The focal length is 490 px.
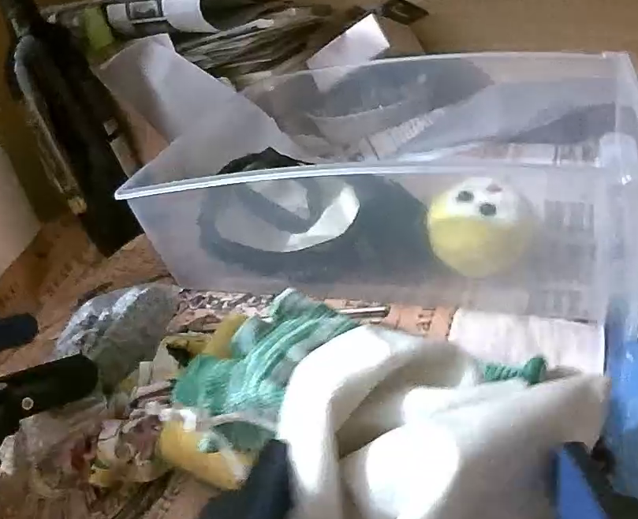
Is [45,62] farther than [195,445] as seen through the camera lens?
Yes

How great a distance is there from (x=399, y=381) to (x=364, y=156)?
0.264m

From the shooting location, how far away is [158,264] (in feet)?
1.113

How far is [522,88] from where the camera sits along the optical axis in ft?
0.917

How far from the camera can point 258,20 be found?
353mm

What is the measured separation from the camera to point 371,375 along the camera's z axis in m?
0.109

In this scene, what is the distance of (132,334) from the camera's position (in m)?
0.218

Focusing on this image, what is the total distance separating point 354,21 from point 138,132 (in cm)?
19.2

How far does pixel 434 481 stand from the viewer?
87mm

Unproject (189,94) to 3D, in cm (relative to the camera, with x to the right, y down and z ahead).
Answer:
(-10.8, -13.4, 37.0)

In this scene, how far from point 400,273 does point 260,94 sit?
0.232 m

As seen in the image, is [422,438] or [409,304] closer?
[422,438]

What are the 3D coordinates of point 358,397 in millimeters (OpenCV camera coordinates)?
(9, 31, 108)

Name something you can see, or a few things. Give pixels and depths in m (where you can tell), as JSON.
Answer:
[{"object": "white cloth", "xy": [428, 456], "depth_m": 0.091}, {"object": "yellow ball toy", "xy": [479, 230], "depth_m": 0.171}, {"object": "clear plastic bin", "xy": [632, 179]}]

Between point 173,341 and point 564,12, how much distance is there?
0.358m

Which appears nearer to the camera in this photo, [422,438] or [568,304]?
[422,438]

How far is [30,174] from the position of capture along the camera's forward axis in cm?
41.2

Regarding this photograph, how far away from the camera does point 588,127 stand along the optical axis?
27.5cm
